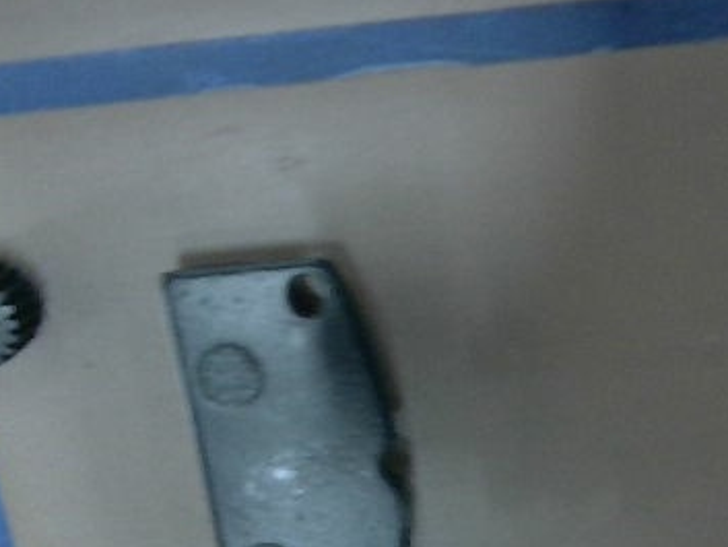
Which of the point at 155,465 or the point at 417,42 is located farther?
the point at 155,465

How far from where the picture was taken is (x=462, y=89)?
0.187m

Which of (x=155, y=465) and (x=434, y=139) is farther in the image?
(x=155, y=465)

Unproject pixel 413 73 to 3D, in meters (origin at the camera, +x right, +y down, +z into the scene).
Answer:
(0.010, -0.039, 0.188)

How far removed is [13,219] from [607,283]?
0.400 feet

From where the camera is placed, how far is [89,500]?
21.7 cm

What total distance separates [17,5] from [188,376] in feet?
0.258

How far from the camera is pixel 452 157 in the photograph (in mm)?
191

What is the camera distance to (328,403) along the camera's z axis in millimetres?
197

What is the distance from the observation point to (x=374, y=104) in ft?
0.622

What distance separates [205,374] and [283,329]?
0.063 feet

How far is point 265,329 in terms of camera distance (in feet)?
0.638

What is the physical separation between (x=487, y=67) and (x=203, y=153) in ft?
0.193

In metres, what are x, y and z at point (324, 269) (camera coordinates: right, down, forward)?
(-0.008, -0.001, 0.190)

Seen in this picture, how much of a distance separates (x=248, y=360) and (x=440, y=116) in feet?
0.204

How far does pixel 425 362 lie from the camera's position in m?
0.201

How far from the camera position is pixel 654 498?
0.204 meters

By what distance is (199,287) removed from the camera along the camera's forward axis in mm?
194

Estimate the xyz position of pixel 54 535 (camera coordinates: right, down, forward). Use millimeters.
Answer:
(-69, 59, 220)

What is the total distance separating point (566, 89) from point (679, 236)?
3.8cm
